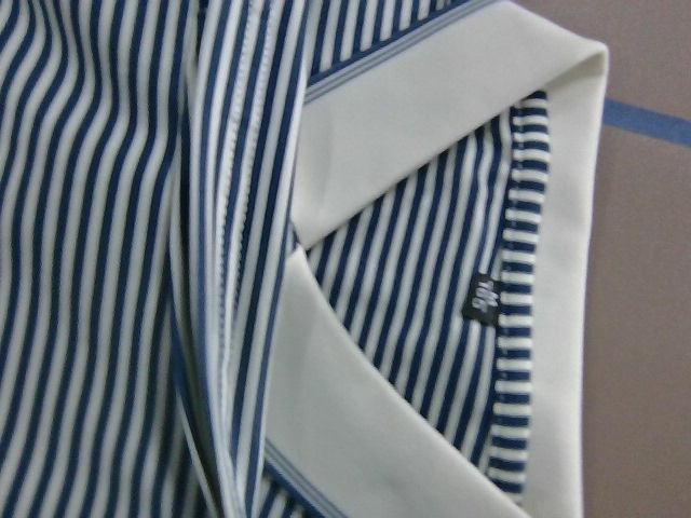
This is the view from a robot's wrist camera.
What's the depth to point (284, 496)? Roughly 14.6 centimetres
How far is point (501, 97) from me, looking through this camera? Roughly 16.1 centimetres
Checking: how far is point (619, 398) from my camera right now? Roughly 16.5 centimetres
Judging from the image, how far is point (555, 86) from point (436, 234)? Roughly 6.5 centimetres
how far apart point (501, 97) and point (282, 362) Roughly 10.8 centimetres
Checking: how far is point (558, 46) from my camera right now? Roughly 16.1 centimetres
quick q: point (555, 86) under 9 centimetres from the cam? No
